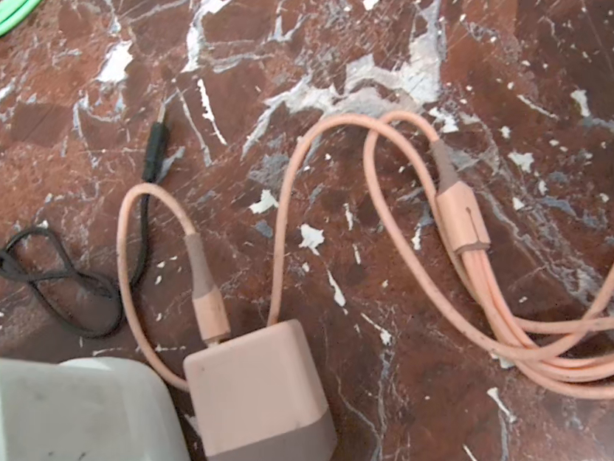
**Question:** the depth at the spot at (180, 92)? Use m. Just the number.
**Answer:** 0.228

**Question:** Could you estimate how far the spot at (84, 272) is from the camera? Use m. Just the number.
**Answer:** 0.215

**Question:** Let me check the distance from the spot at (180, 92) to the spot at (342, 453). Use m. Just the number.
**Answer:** 0.159

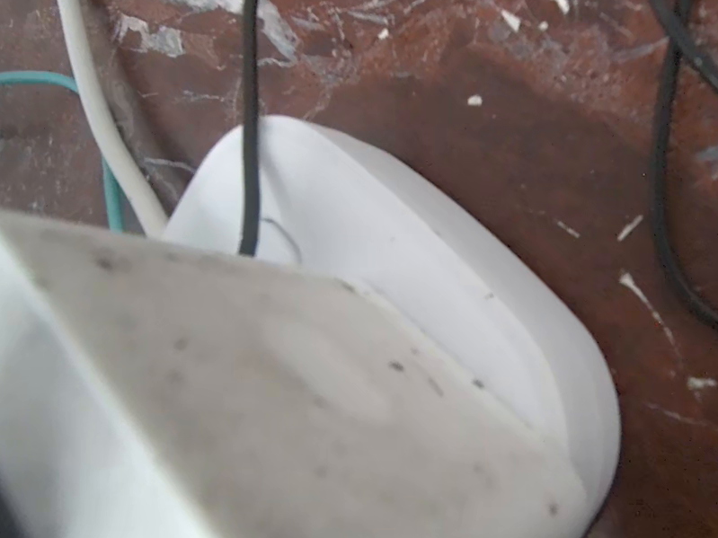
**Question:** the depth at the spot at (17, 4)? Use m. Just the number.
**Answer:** 0.253

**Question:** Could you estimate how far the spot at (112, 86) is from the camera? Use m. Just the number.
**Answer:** 0.211

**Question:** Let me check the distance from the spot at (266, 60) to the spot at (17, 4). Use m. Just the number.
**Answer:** 0.137

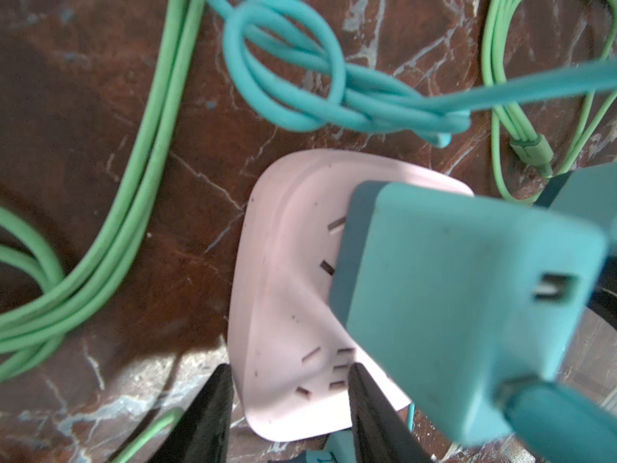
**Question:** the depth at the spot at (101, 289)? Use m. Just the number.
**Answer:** 0.072

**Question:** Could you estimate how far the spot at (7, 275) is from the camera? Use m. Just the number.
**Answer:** 0.068

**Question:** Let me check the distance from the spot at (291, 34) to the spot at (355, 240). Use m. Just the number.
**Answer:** 0.054

